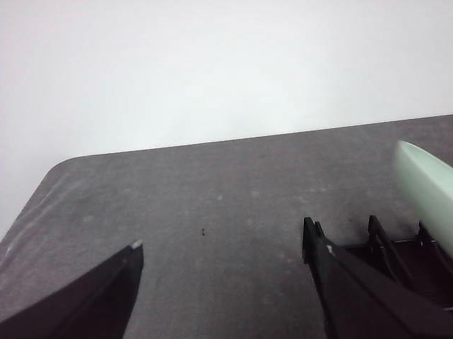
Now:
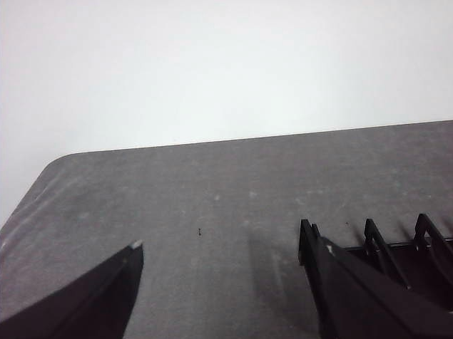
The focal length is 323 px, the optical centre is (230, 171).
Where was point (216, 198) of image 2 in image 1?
[219, 198]
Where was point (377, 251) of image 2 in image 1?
[381, 247]
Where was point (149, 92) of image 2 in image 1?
[150, 94]
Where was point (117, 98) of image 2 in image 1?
[118, 101]
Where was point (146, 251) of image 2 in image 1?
[149, 252]
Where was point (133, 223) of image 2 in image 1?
[137, 225]
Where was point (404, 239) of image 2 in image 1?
[408, 235]
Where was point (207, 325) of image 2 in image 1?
[213, 324]
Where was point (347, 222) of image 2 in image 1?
[350, 219]
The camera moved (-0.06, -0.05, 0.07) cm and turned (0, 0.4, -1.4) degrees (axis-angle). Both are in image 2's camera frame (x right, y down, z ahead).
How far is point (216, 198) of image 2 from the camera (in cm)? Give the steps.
Same point in image 1: (219, 198)
Lens distortion: small
Without the rotation = (219, 198) rotated by (0, -0.4, 1.4) degrees = (216, 198)
Shift in x = 216 − 216 = 0 px, too small to triangulate
Estimated depth ≈ 58.9 cm
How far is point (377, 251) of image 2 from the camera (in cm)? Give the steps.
Same point in image 1: (381, 247)
Lens distortion: small
Without the rotation = (381, 247) rotated by (0, -0.4, 1.4) degrees = (376, 250)
Shift in x = 376 − 377 = -1 px, too small to triangulate
Estimated depth ≈ 42.3 cm
